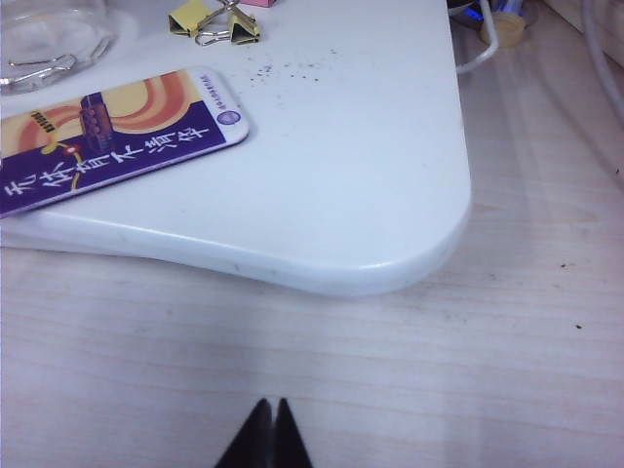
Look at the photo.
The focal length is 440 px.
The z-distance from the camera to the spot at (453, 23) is 38.1 centimeters.
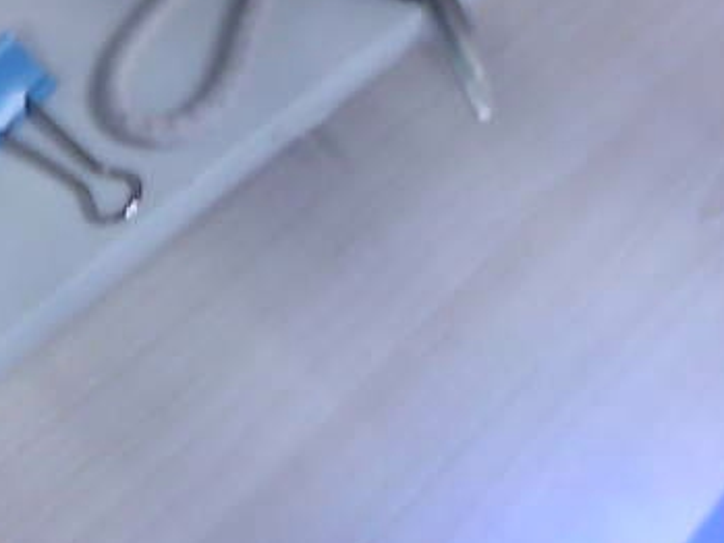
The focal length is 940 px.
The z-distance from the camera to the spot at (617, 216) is 30.7 centimeters.
